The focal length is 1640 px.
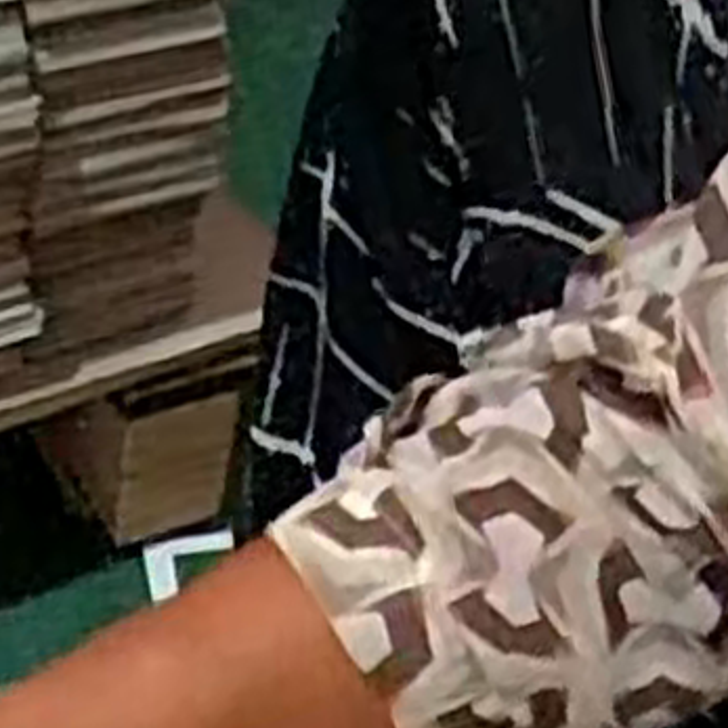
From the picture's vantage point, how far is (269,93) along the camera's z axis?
0.702m

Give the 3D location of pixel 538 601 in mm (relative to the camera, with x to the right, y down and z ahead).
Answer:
(40, 54, 384)

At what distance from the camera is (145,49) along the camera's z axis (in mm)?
653

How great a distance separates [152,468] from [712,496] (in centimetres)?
47.2

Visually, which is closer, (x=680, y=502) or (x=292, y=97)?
(x=680, y=502)

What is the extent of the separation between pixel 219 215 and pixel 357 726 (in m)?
0.387

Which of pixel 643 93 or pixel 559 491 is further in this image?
pixel 643 93

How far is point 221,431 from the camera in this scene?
0.807m

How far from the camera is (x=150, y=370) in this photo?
0.756 meters

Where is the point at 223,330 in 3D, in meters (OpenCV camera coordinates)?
(-0.066, -0.016, 0.773)

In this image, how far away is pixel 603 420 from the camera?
38.6 cm

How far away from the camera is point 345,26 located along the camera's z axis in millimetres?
491

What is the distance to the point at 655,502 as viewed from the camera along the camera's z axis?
0.381m

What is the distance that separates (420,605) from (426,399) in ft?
0.216

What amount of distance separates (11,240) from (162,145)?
0.244 feet

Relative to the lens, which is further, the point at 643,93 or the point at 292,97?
the point at 292,97

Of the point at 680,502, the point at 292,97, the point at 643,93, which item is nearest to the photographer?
the point at 680,502

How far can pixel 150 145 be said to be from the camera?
68.0cm

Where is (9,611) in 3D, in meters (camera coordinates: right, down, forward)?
(-0.175, 0.122, 0.812)

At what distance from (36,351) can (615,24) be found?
14.01 inches

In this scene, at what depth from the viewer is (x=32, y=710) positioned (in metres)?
0.366

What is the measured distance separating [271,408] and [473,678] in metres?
0.187

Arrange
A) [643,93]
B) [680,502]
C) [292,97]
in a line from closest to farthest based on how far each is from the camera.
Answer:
[680,502] < [643,93] < [292,97]
